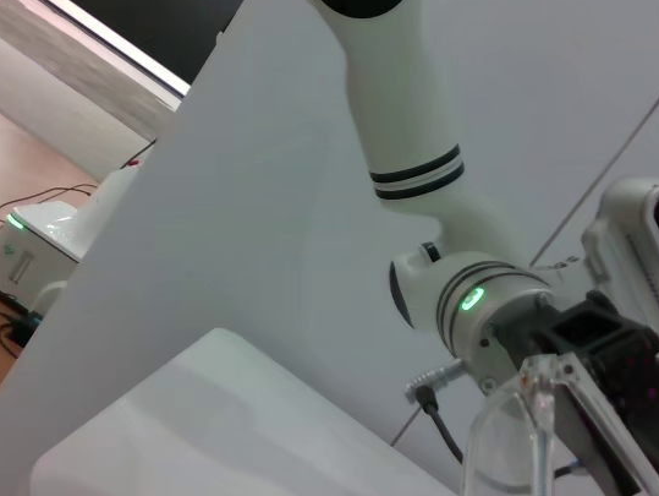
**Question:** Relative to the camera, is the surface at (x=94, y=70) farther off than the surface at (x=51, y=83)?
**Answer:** yes

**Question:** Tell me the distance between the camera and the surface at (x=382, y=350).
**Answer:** 752 millimeters

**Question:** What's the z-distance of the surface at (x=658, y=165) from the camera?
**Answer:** 692 millimeters

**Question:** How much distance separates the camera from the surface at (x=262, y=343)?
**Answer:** 771 millimeters

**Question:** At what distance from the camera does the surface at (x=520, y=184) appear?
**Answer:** 710 millimeters

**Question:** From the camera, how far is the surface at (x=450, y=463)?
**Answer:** 754 millimeters

